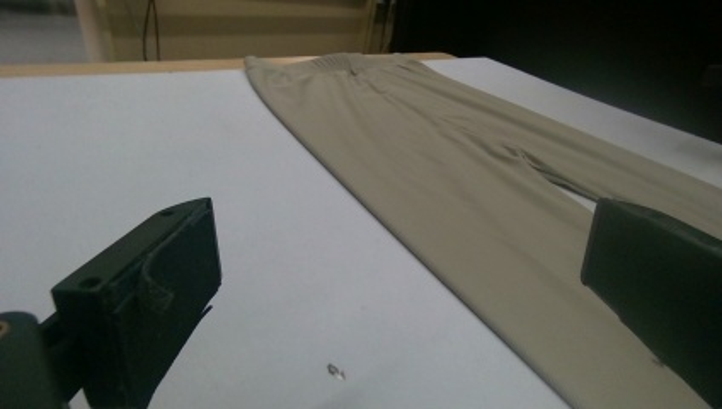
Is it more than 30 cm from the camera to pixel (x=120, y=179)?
no

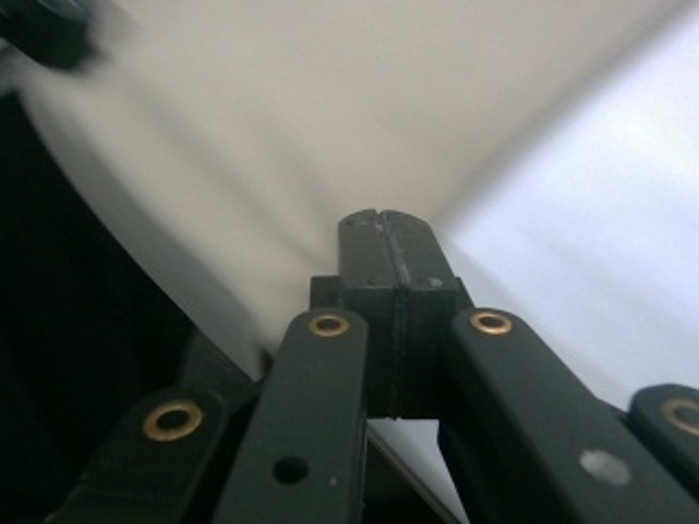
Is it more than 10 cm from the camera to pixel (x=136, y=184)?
yes

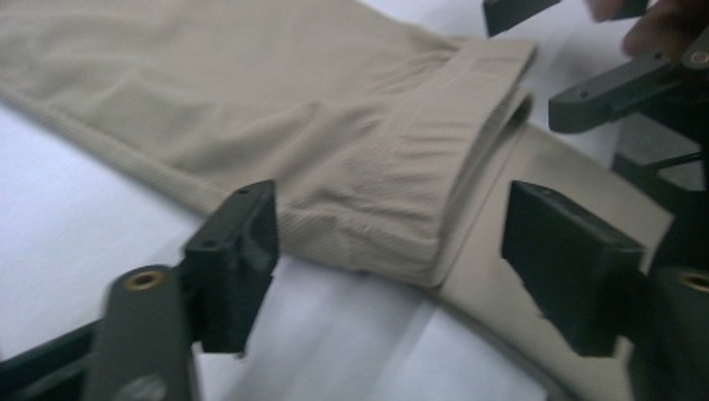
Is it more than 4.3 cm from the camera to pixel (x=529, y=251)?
yes

